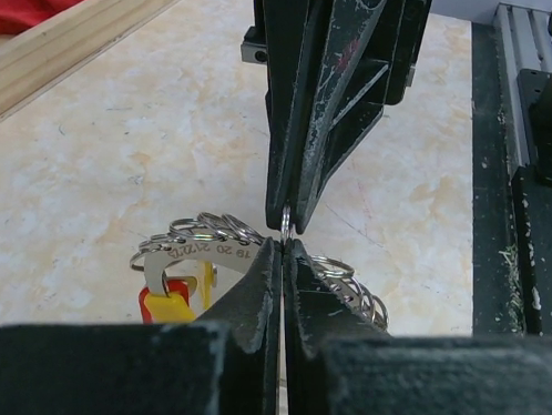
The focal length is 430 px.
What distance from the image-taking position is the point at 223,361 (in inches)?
1.44

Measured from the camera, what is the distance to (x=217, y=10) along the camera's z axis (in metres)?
0.57

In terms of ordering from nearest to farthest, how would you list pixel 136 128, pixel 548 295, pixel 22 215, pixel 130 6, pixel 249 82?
1. pixel 548 295
2. pixel 22 215
3. pixel 136 128
4. pixel 249 82
5. pixel 130 6

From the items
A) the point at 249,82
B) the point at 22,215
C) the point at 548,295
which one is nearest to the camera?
the point at 548,295

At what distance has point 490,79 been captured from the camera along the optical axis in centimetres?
52.1

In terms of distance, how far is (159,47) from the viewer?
19.50 inches

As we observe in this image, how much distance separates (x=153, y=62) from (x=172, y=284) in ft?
1.16

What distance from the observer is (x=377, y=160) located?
384 mm

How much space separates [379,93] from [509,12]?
0.60m

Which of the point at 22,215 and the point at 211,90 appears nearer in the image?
the point at 22,215

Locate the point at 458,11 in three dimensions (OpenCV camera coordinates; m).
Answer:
(0.287, -0.308, 0.663)

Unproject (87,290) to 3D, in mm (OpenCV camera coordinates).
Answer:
(-122, 53, 280)

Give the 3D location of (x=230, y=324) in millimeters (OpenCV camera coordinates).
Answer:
(-8, 21, 79)

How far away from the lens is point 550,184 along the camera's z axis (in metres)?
0.37

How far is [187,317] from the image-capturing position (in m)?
0.19

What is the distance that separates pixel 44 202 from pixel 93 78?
0.576 feet

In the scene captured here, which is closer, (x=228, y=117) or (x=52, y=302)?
(x=52, y=302)

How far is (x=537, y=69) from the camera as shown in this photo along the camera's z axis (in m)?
0.51

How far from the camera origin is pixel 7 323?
0.860 ft

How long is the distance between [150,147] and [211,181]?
6.9cm

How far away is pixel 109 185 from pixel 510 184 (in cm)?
35.3

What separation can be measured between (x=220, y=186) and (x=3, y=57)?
0.22m
